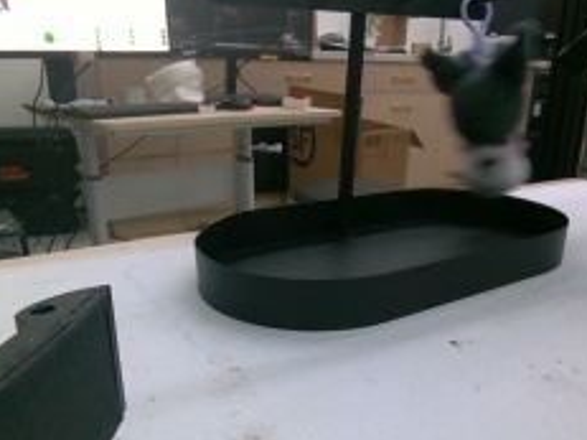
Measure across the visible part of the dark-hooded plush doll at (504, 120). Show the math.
Physical span ~ 11.2 cm
Edge pixels: (482, 49), (524, 182)
Span in pixels = sqrt((524 - 482)**2 + (182 - 49)**2) = 139 px
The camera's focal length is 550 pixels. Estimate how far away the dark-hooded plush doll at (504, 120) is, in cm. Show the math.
Distance = focal length * physical span / span in pixels = 550 * 11.2 / 139 = 44.3 cm
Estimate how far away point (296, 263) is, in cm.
40.3
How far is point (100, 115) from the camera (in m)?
1.436
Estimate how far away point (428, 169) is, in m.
3.303
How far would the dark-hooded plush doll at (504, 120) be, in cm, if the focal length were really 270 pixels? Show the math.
Distance = focal length * physical span / span in pixels = 270 * 11.2 / 139 = 21.8 cm
